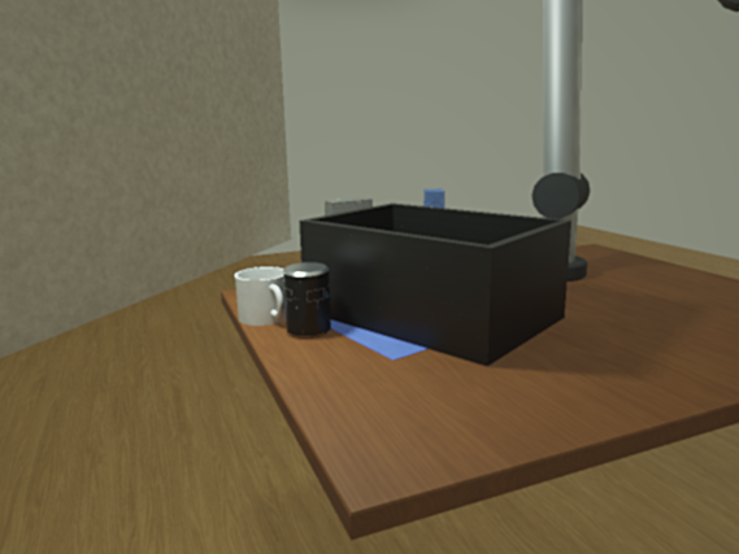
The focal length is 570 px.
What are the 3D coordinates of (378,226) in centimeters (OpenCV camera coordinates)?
(1.8, -10.2, 114.0)

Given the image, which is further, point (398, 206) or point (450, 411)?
point (398, 206)

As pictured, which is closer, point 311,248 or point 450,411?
point 450,411

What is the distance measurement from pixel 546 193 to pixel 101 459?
77.76 inches

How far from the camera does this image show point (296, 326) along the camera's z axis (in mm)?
903

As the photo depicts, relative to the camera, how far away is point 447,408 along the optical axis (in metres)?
0.69

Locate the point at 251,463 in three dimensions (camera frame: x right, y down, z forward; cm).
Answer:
(-45.6, 72.0, 218.1)

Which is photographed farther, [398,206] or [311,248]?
[398,206]

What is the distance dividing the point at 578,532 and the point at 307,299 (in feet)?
4.64

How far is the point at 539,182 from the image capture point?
1.18m

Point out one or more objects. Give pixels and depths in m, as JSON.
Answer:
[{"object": "mug", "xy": [260, 296], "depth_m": 0.962}, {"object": "can", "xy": [307, 300], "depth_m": 0.889}]

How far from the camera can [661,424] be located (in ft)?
2.11

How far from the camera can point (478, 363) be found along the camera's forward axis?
2.643ft

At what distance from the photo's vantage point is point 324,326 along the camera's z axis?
0.91 meters

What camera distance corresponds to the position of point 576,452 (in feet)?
1.96

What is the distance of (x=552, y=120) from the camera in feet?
3.77

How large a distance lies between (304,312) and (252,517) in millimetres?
1275

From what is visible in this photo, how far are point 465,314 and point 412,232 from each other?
14.80 inches
